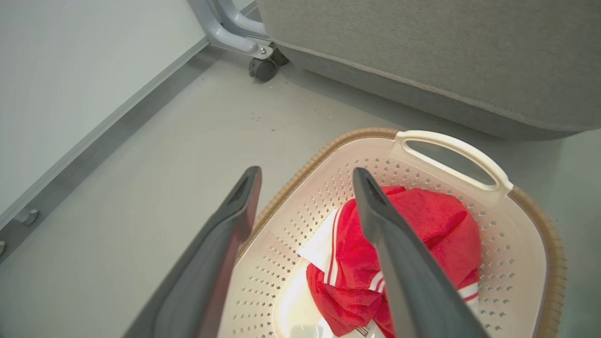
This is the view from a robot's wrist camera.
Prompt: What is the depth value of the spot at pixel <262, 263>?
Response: 0.254m

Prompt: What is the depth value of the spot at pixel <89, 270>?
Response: 0.407m

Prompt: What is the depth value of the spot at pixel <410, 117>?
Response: 0.475m

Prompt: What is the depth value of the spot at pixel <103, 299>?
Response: 0.376m

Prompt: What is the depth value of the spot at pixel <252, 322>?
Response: 0.249m

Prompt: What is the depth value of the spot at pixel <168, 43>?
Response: 0.516m

